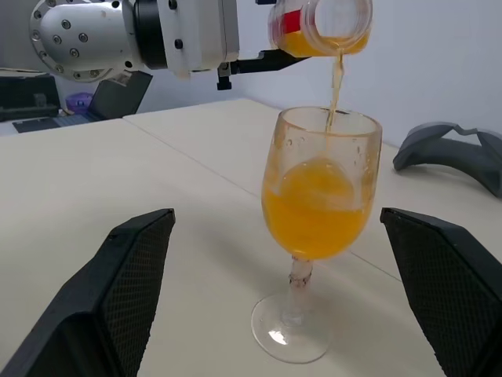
Query: i need the depth for the bottle
(Unit: inches)
Result: approximately 7.4 in
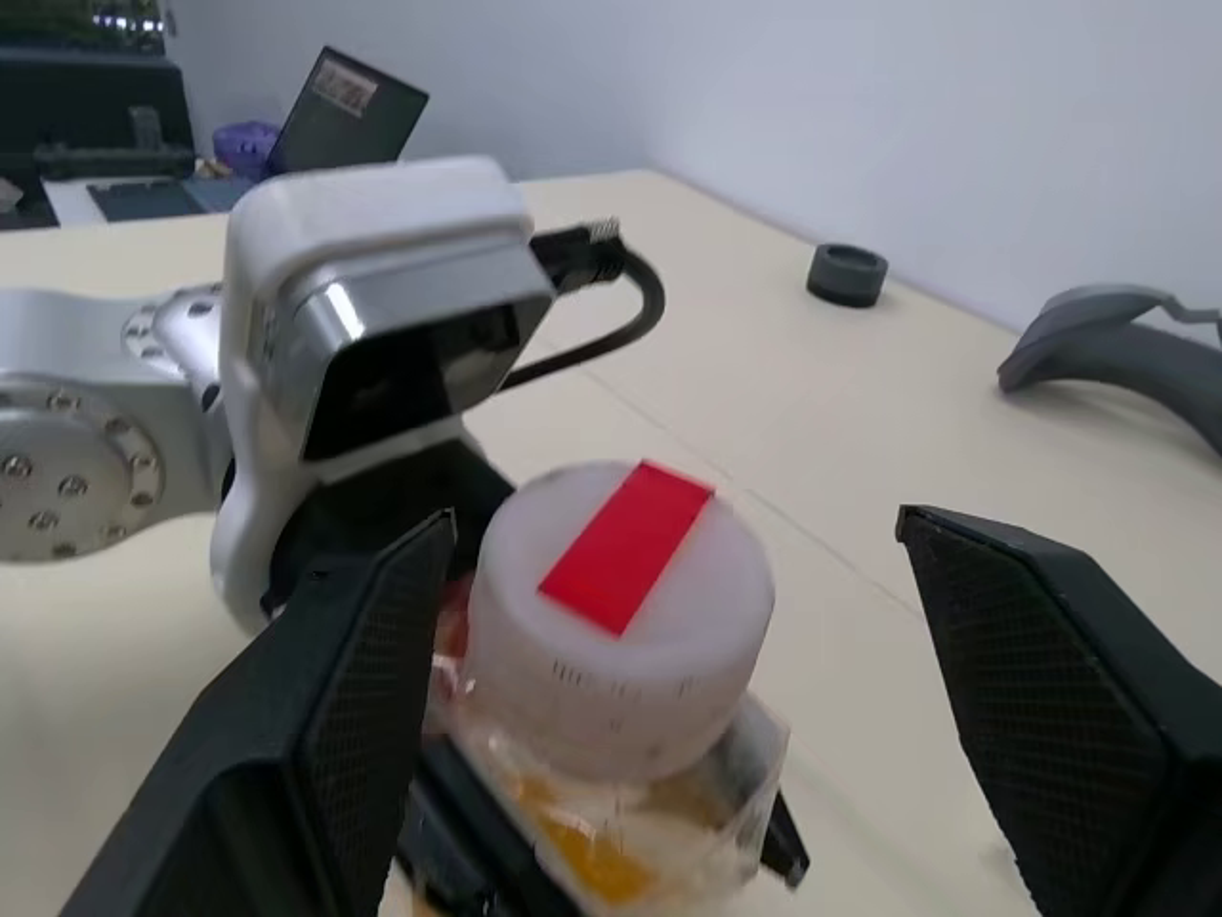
Query: i need the depth for the white cap
(Unit: inches)
Result: approximately 3.8 in
